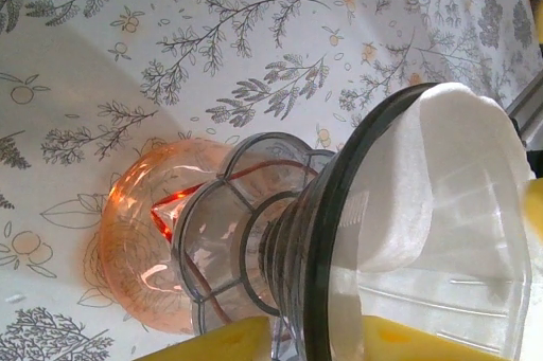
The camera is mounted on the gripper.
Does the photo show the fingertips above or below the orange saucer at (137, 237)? below
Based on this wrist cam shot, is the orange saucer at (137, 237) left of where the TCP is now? yes
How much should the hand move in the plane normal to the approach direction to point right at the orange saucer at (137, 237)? left: 9.0 cm and down: 4.8 cm
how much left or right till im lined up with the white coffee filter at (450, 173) right: 4.7 cm
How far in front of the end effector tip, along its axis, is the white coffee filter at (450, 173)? 5.7 cm
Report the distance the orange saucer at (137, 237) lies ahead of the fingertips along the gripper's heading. 11.3 cm
